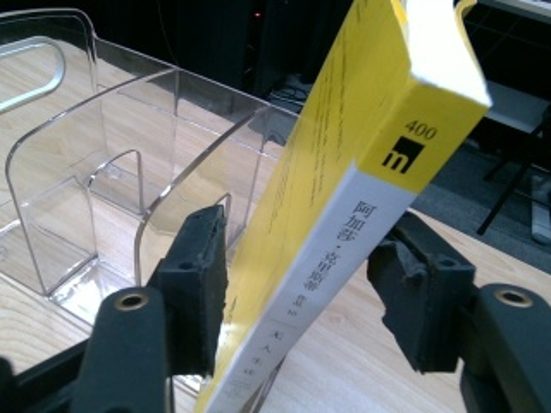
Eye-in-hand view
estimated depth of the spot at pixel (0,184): 26.5 cm
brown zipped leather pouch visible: no
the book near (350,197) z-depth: 7.8 cm
